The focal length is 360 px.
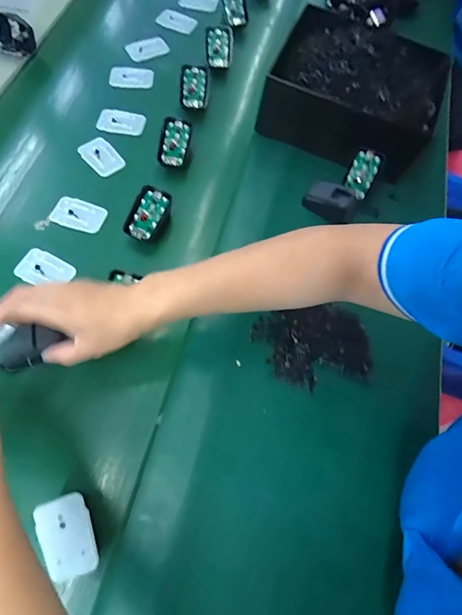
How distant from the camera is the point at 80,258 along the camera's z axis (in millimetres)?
445

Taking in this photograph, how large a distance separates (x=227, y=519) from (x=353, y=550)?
123mm

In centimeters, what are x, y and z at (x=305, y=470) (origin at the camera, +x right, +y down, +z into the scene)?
(7.9, 17.6, 38.0)

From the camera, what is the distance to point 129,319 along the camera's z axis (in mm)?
305

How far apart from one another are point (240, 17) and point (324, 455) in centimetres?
73.2

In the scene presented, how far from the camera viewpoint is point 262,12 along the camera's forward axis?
2.285ft

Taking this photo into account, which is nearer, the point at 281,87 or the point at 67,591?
the point at 67,591

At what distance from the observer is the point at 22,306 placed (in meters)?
0.294

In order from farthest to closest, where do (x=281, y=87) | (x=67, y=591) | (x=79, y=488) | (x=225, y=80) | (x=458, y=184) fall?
(x=458, y=184)
(x=225, y=80)
(x=281, y=87)
(x=79, y=488)
(x=67, y=591)

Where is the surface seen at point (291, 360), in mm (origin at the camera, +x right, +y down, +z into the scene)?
(69, 62, 412)

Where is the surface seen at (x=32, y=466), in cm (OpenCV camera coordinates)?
(-21.0, 17.0, 36.0)

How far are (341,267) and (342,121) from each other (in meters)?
0.270

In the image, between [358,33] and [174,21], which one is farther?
[174,21]

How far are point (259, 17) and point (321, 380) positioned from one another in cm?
69.0

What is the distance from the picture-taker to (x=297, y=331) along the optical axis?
0.423 meters

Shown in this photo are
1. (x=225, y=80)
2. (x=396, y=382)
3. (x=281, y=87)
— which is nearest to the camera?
(x=396, y=382)

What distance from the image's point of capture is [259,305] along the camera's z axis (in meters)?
0.343

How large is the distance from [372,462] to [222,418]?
0.533ft

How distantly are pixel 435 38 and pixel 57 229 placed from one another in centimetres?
84.2

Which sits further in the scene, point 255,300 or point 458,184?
point 458,184

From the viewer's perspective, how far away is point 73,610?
299 millimetres

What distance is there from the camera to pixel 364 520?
1.161 feet

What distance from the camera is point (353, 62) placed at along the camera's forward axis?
1.741ft
